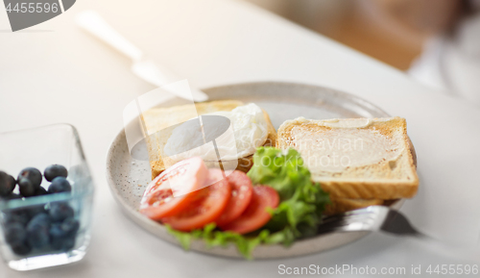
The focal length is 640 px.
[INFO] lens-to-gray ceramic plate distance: 61.5cm
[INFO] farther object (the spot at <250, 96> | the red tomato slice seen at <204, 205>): The spot at <250, 96>
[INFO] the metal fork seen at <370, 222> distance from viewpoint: 43.2cm
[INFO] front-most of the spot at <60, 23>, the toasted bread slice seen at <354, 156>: The toasted bread slice seen at <354, 156>
